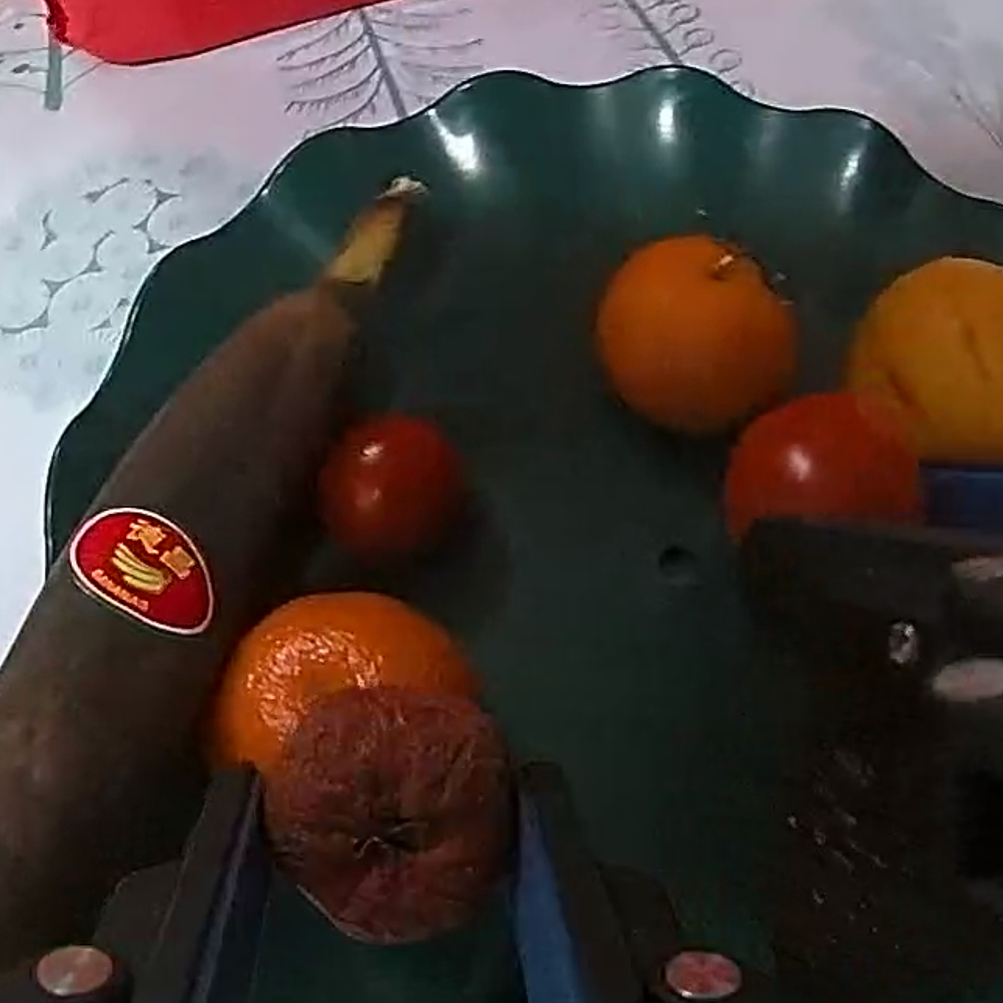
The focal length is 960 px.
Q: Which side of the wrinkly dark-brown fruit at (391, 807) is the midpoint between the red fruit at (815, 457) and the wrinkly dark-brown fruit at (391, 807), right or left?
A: Right.
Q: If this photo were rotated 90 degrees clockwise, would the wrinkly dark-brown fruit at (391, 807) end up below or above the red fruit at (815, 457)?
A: Above.
